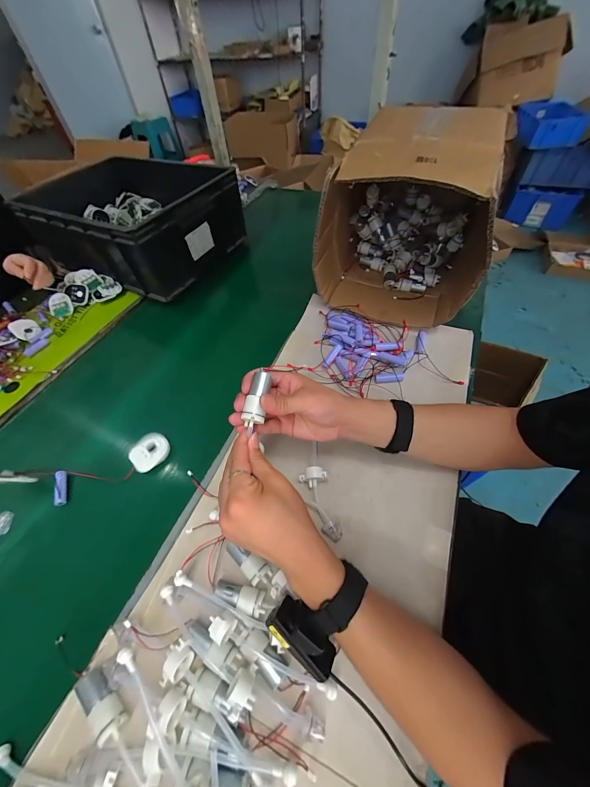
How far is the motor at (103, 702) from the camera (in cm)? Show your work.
Edge pixels: (87, 670), (116, 740)
True span ≈ 7.4 cm
Apparent span = √((116 − 87)² + (740 − 670)²) = 76 px
Focal length ≈ 290 px
Depth = focal length × true span ÷ apparent span = 290 × 7.4 ÷ 76 = 28.2 cm
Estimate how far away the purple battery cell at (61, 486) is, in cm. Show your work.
Edge pixels: (61, 470), (60, 506)
True span ≈ 5.3 cm
Apparent span = √((61 − 60)² + (506 − 470)²) = 36 px
Depth = focal length × true span ÷ apparent span = 290 × 5.3 ÷ 36 = 42.7 cm
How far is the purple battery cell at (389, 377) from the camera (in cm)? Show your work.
Edge pixels: (374, 377), (404, 377)
True span ≈ 5.1 cm
Apparent span = 404 − 374 = 30 px
Depth = focal length × true span ÷ apparent span = 290 × 5.1 ÷ 30 = 49.3 cm
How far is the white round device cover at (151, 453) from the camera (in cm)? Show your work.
Edge pixels: (132, 466), (167, 440)
True span ≈ 6.9 cm
Apparent span = √((167 − 132)² + (466 − 440)²) = 44 px
Depth = focal length × true span ÷ apparent span = 290 × 6.9 ÷ 44 = 45.5 cm
